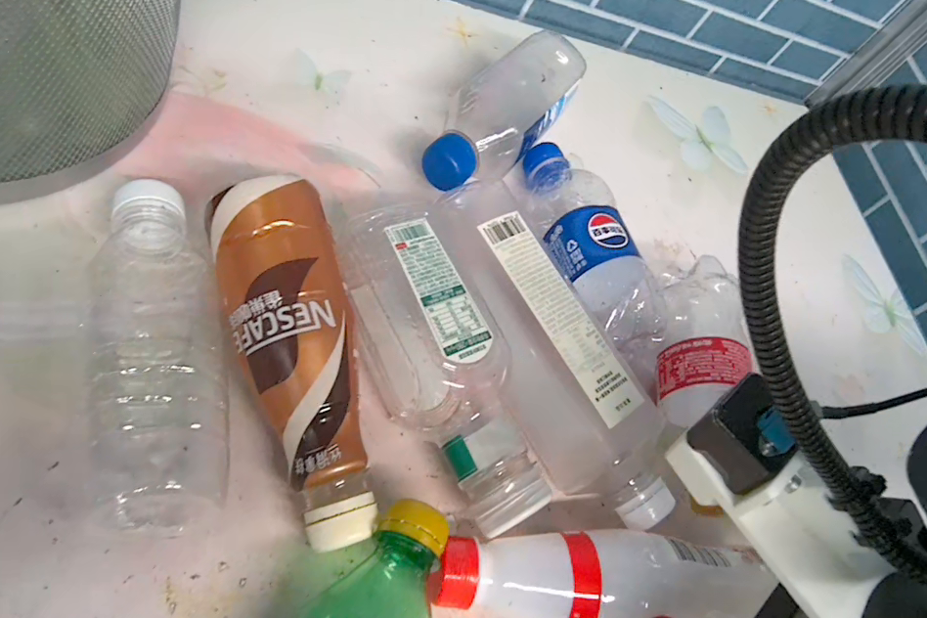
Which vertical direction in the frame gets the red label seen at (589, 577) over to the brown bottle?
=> up
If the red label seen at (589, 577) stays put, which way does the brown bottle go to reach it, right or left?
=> right
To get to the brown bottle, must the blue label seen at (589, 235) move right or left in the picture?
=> left
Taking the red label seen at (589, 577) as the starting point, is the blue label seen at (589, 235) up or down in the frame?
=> up
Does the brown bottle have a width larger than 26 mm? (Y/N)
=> Y.
